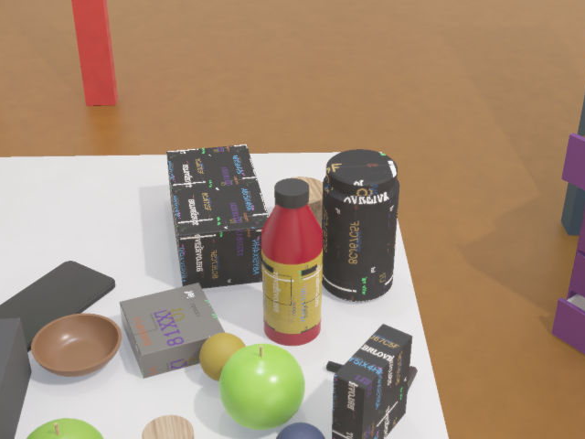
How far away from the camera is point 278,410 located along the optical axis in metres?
0.716

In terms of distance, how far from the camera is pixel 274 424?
0.726m

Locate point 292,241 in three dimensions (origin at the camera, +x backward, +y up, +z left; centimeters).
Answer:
(-77.8, -1.9, 0.0)

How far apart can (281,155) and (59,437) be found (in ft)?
1.851

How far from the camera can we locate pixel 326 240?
86.9 centimetres

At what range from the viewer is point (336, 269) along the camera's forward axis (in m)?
0.873

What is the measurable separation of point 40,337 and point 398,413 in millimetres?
328

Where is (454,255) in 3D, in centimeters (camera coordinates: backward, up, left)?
(-233.9, -9.4, -42.2)

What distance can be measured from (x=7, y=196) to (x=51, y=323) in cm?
28.5

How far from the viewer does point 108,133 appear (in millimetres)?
2919

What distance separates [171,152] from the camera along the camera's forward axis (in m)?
1.011

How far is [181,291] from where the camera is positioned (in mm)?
862

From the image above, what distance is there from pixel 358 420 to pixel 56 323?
12.23 inches

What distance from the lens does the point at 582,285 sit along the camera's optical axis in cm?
198.9

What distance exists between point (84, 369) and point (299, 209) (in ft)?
0.755

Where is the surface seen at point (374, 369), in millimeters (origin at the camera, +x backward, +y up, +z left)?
(-683, -114, -62)

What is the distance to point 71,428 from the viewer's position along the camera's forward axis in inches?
26.33

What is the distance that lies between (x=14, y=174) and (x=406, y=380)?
0.597m
